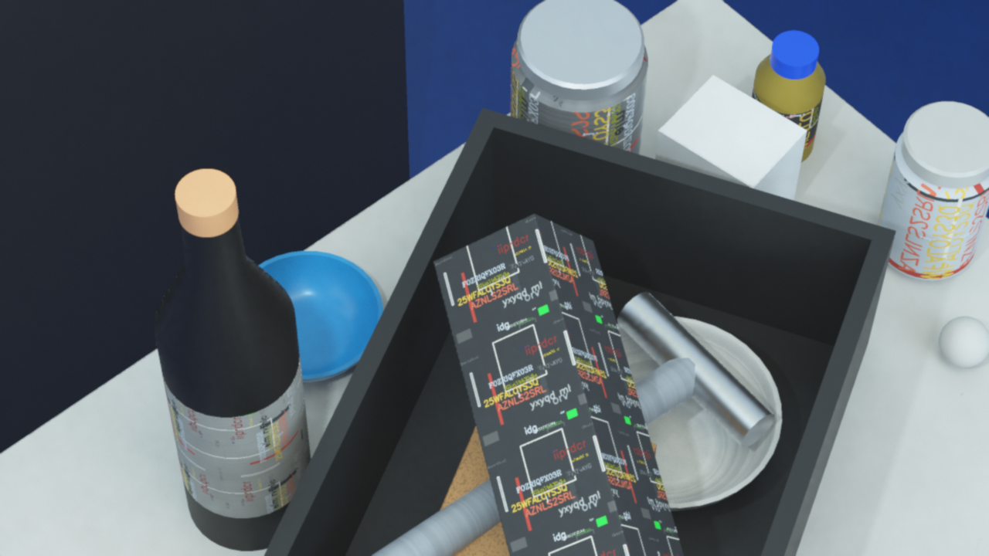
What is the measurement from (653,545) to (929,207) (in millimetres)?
325

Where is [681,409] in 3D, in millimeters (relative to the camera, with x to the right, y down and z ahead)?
(114, 81, 1454)

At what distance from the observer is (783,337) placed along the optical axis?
149.0cm

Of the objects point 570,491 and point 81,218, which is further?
point 81,218

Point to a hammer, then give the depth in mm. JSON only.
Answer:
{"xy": [655, 398], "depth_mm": 1385}

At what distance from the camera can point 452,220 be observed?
4.606ft

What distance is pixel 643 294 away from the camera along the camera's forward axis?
4.684 feet

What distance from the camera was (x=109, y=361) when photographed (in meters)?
2.143

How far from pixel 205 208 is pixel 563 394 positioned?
0.225 meters

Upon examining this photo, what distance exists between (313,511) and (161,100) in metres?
0.725

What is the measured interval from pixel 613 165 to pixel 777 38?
0.542ft

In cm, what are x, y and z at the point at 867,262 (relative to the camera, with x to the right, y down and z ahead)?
(21.7, -0.9, 138.0)

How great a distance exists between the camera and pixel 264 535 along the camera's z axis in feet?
4.561

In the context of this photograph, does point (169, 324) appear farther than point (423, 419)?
No

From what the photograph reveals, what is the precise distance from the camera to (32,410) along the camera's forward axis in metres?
2.109

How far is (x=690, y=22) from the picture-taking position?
5.394 feet

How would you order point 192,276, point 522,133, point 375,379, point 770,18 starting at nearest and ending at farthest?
point 192,276 < point 375,379 < point 522,133 < point 770,18

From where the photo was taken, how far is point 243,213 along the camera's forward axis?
2.137m
